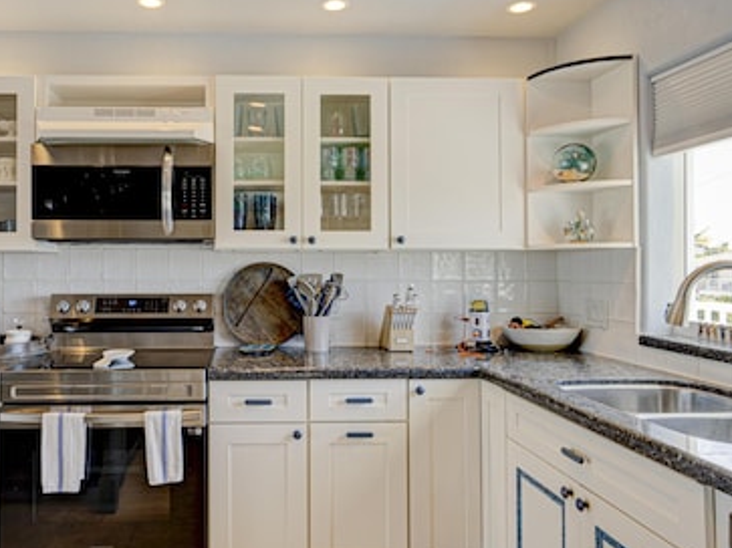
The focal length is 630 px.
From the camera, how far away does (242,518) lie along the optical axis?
244 centimetres

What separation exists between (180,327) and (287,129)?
3.47ft

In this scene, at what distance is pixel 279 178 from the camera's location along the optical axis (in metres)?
2.82

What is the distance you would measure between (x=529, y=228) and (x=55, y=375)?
2.11 meters

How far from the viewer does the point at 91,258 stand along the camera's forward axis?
2.89 m

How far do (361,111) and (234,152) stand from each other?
1.98ft

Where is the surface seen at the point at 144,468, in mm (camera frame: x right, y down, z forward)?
(-830, 726, 2298)

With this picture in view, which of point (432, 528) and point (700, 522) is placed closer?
point (700, 522)

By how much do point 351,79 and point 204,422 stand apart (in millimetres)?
1604

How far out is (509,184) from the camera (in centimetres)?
298

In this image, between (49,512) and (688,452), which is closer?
(688,452)

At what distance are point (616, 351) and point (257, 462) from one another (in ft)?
5.02

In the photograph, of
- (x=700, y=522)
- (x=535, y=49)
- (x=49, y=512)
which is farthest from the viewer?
(x=535, y=49)

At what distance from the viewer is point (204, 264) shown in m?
3.00

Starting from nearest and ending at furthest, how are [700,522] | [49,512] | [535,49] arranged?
[700,522], [49,512], [535,49]

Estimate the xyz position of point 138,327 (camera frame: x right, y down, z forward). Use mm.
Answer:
(-1084, 255, 2896)

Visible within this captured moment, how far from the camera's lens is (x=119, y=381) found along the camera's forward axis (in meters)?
2.29

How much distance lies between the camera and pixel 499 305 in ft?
10.8

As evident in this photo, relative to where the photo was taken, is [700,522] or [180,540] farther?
[180,540]

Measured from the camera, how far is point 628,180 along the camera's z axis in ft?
8.74

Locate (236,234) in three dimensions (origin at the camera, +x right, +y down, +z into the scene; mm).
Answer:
(-579, -175, 2762)

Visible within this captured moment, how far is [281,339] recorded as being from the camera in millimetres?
3046

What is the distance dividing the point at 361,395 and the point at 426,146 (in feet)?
3.78
